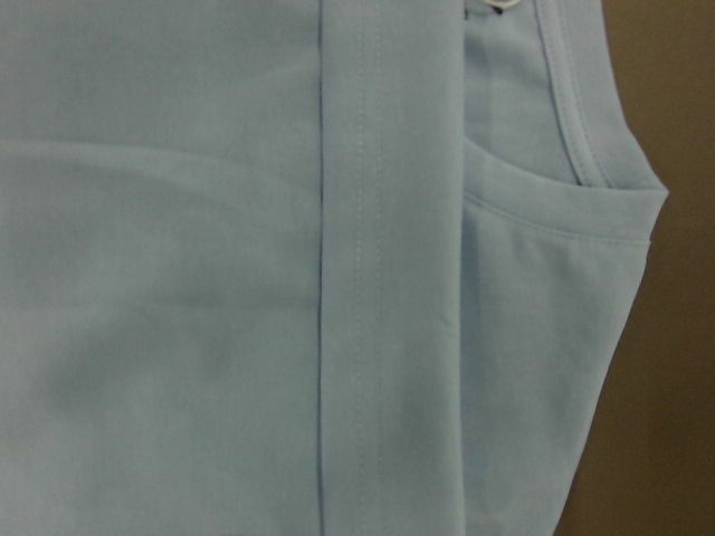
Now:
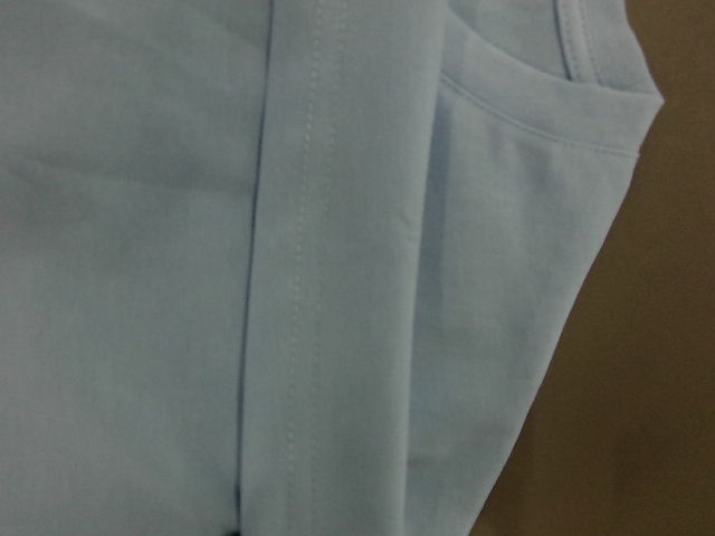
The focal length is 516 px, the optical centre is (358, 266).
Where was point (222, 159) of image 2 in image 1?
[292, 284]
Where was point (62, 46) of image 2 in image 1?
[166, 211]
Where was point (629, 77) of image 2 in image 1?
[634, 173]
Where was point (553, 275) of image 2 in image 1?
[583, 353]
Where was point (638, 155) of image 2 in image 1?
[649, 242]
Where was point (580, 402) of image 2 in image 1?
[622, 466]
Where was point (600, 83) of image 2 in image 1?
[607, 182]
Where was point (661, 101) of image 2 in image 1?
[666, 193]
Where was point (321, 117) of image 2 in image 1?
[368, 241]
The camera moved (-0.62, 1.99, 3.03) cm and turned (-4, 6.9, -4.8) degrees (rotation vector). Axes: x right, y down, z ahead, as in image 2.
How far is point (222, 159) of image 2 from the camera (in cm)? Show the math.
Same point in image 1: (292, 284)
Lens distortion: small
With the camera's turn undone = (292, 284) rotated by (4, -6.9, 4.8) degrees = (228, 240)
Parallax in y = 240 − 159 = 81 px
Pixels from centre = 240 − 266 = -26 px
Depth = (focal length × move down − pixels from centre × move ahead) ÷ parallax = (516 × 1.99 − (-26) × 3.03) ÷ 81 = (1026.84 − (-78.78)) ÷ 81 = 1105.62 ÷ 81 = 13.6 cm
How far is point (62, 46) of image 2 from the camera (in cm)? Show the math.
Same point in image 1: (166, 211)
Lens distortion: small
With the camera's turn undone = (166, 211) rotated by (4, -6.9, 4.8) degrees = (96, 150)
Parallax in y = 150 − 46 = 104 px
Pixels from centre = 150 − 266 = -116 px
Depth = (focal length × move down − pixels from centre × move ahead) ÷ parallax = (516 × 1.99 − (-116) × 3.03) ÷ 104 = (1026.84 − (-351.48)) ÷ 104 = 1378.32 ÷ 104 = 13.3 cm
